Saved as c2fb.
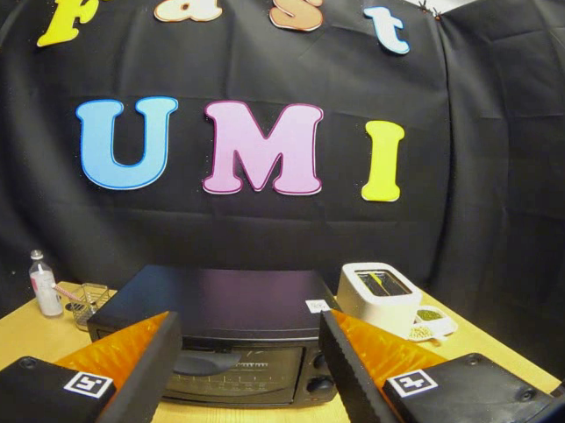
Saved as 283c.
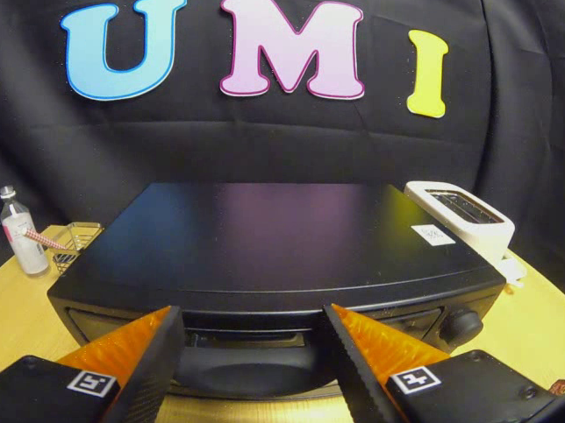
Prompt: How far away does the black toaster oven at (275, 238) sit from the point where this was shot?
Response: Around 8.6 inches.

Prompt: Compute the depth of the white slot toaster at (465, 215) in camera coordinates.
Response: Around 14.4 inches.

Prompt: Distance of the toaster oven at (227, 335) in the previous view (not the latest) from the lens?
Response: Around 11.2 inches.

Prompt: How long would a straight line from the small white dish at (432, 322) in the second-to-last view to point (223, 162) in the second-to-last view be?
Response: Around 29.2 inches.

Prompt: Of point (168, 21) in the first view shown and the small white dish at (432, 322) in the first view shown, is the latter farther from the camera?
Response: No.

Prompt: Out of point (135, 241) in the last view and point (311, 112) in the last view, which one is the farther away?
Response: Point (311, 112) in the last view.

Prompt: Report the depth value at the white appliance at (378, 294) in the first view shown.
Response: Around 19.1 inches.

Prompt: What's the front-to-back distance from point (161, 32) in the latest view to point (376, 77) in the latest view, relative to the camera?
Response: Around 6.3 inches.

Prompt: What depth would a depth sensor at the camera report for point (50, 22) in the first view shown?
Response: Around 21.7 inches.

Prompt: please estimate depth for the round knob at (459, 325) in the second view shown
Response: Around 6.6 inches.

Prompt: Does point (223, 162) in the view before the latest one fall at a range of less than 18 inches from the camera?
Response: No.

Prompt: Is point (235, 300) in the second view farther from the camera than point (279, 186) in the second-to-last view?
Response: No.

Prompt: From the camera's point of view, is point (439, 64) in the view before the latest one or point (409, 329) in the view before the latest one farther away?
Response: Point (439, 64) in the view before the latest one.

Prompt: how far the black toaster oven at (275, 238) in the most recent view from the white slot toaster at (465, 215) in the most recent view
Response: Around 12.4 inches.

